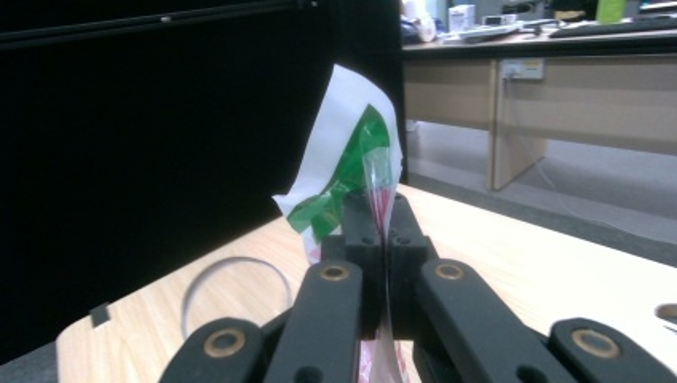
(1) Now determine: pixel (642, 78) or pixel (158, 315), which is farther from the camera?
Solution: pixel (642, 78)
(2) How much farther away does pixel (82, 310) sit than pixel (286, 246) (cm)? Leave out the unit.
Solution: 44.4
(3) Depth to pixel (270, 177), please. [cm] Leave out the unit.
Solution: 121.3
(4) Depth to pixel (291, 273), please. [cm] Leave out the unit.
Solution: 50.3
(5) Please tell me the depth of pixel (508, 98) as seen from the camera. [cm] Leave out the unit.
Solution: 151.4
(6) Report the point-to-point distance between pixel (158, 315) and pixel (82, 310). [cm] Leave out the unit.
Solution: 75.4
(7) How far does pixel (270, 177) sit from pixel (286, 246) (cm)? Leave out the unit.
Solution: 68.0
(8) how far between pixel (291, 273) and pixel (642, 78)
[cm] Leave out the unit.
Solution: 135.1
